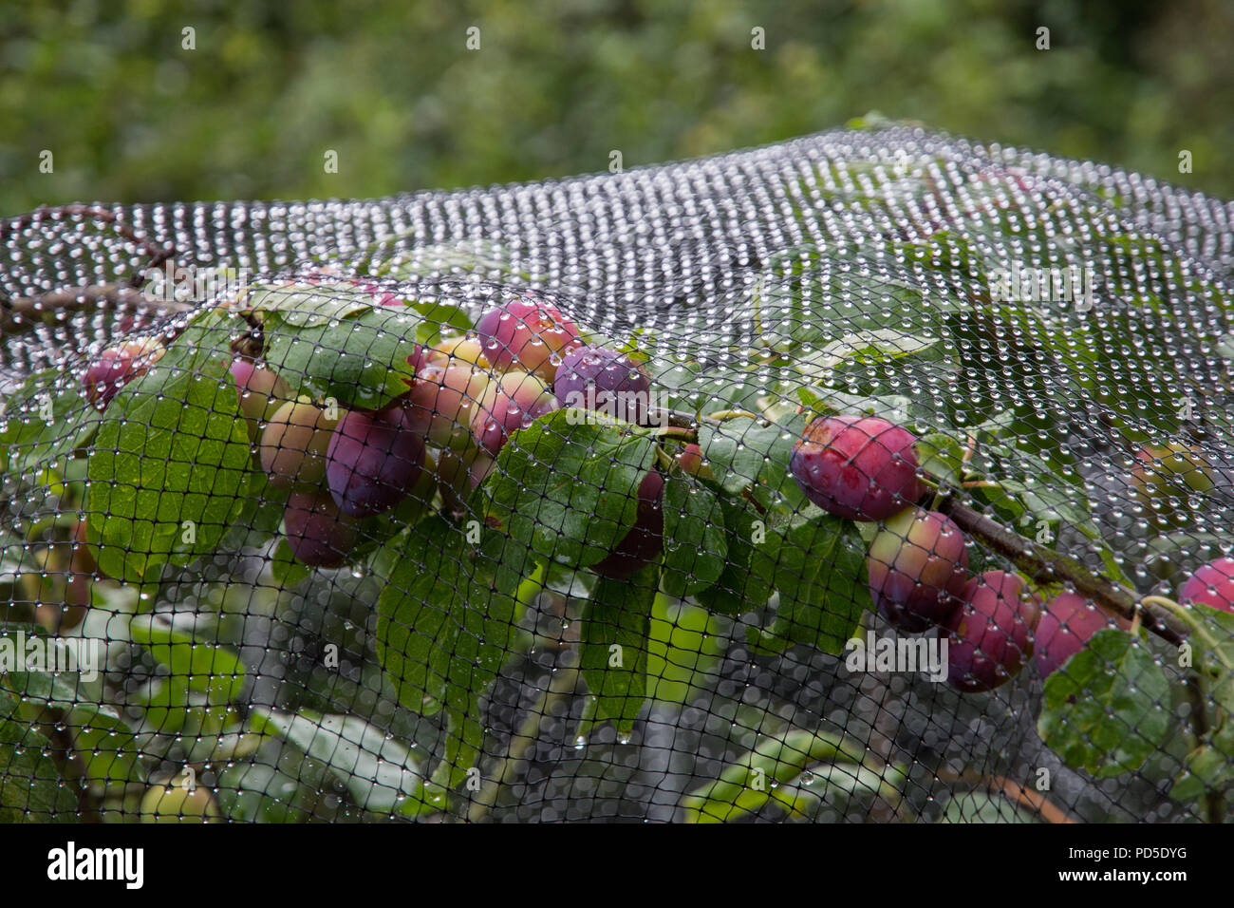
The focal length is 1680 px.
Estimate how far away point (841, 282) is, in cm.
55.1
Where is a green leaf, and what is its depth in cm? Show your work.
Position in the image: (448, 630)
Edge pixels: (443, 519), (448, 785)
Apparent size = √((448 − 443)² + (785 − 519)²) = 266 px
Real size ≈ 7.8 cm
Distance from the camera = focal length × real size ÷ apparent size = 1680 × 7.8 ÷ 266 = 49.3 cm
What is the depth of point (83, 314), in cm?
60.9
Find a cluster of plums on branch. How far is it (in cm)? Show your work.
Position in the image: (427, 425)
Edge pixels: (97, 406), (694, 450)
Apparent size = √((694 − 97)² + (450 − 406)²) = 599 px
Real size ≈ 17.5 cm
Distance from the camera = focal length × real size ÷ apparent size = 1680 × 17.5 ÷ 599 = 49.1 cm
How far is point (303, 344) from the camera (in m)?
0.493
